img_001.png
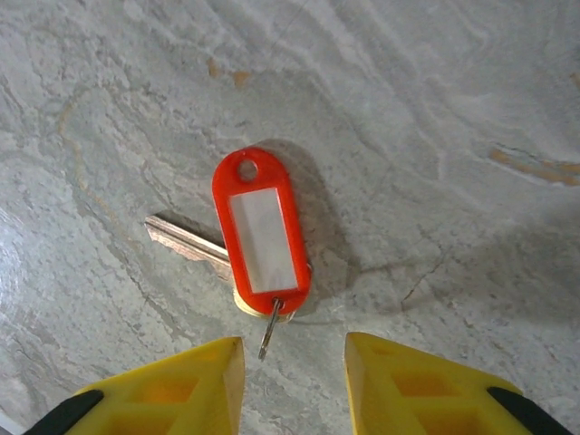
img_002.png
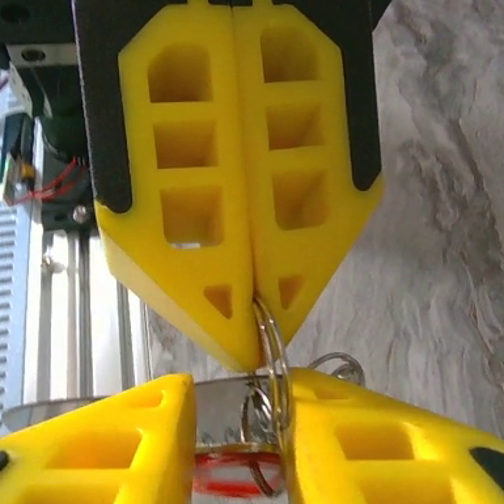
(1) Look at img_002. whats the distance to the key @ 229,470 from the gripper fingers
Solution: around 0.017m
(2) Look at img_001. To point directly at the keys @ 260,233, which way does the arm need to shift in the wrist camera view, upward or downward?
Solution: up
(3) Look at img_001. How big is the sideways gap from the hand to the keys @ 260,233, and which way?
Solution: left 0.010m
